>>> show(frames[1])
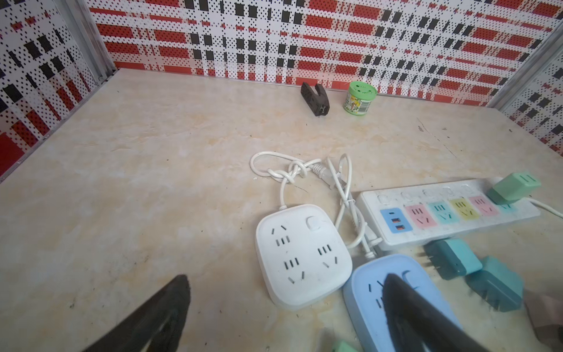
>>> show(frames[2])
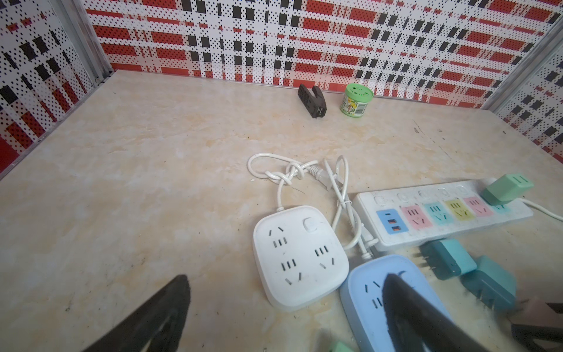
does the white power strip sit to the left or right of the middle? right
